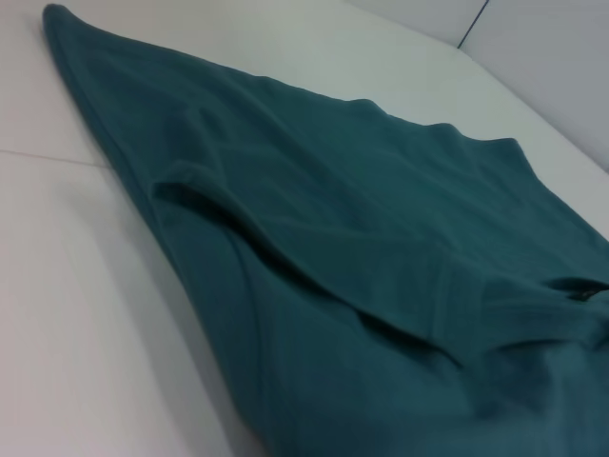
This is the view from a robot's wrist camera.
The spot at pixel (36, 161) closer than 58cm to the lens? yes
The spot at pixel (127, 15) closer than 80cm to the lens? yes
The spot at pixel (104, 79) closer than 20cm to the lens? no
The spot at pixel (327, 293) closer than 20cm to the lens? no
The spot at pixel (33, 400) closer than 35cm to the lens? yes
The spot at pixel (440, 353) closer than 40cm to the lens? yes
